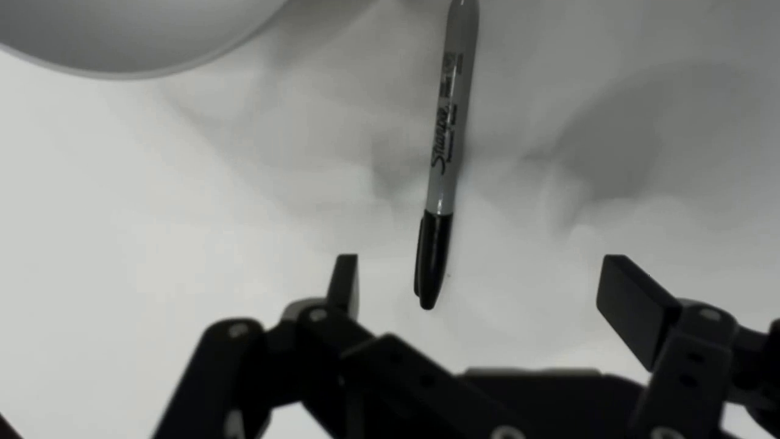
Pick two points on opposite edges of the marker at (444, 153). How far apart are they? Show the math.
Actual size ≈ 1.3 cm
Endpoints: (431, 152), (462, 156)
Size in pixels = √((462 − 431)² + (156 − 152)²) = 31 px
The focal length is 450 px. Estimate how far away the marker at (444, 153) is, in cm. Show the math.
Depth = focal length × actual size / size in pixels = 450 × 1.3 / 31 = 18.9 cm
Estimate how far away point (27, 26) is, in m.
0.15
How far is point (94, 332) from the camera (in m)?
0.28
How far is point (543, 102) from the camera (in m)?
0.18
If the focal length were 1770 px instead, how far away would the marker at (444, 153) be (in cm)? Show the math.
Depth = focal length × actual size / size in pixels = 1770 × 1.3 / 31 = 74.2 cm
